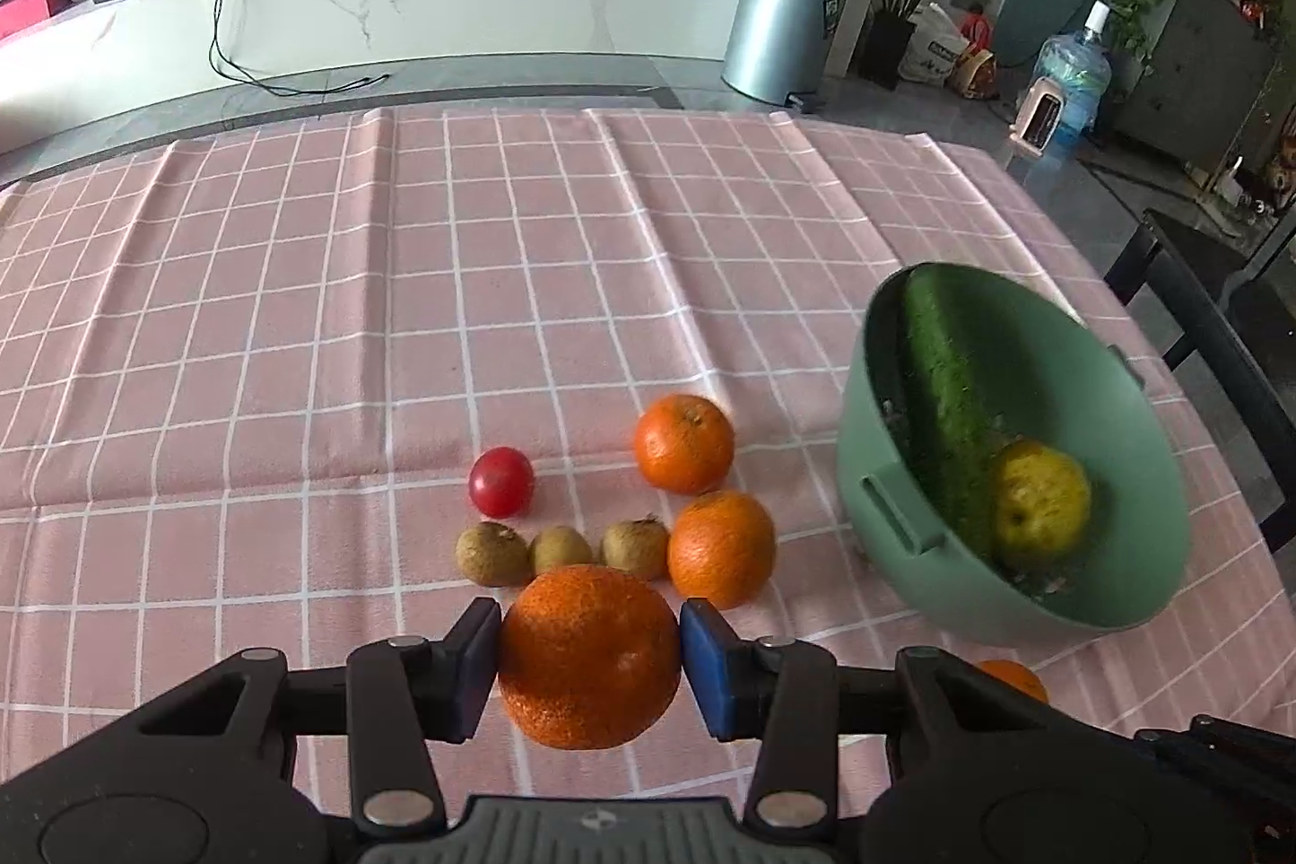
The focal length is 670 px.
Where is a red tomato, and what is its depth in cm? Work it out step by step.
Location: (501, 476)
Opposite edges: (468, 483), (534, 483)
Size in pixels = 534 − 468 = 66 px
Physical size ≈ 2.6 cm
Depth = focal length × physical size ÷ size in pixels = 670 × 2.6 ÷ 66 = 26.4 cm
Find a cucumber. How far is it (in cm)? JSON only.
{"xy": [950, 424], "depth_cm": 25.5}
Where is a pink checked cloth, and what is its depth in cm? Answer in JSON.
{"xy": [187, 396], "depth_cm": 28.8}
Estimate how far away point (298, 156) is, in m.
0.413
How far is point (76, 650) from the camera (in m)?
0.210
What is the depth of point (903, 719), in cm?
8.4
